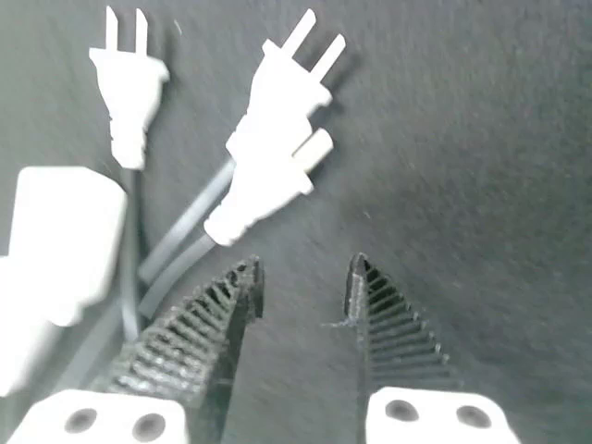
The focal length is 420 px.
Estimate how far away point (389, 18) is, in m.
0.131
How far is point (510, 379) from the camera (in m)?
0.131
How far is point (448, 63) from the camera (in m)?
0.127
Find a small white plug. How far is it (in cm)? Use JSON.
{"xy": [130, 78], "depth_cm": 15.3}
